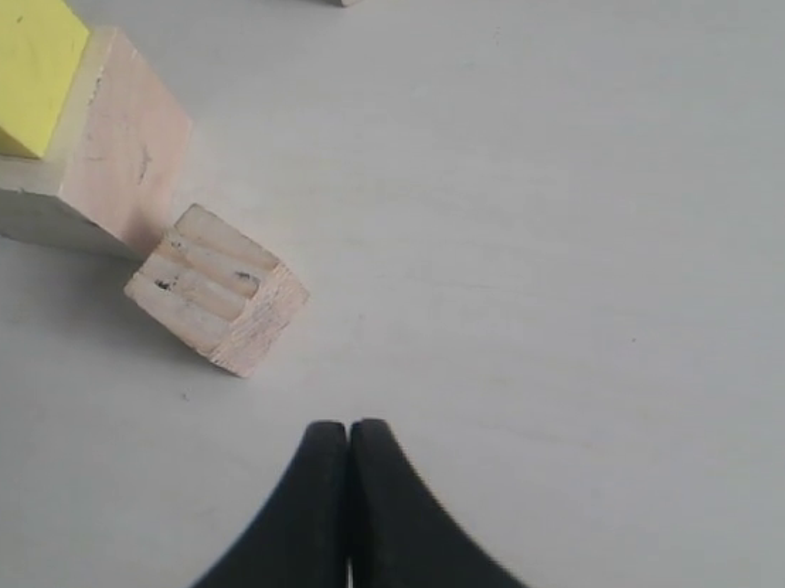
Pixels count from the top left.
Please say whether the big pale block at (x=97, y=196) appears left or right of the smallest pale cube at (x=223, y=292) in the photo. left
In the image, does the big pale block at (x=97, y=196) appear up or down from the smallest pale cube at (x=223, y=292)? up
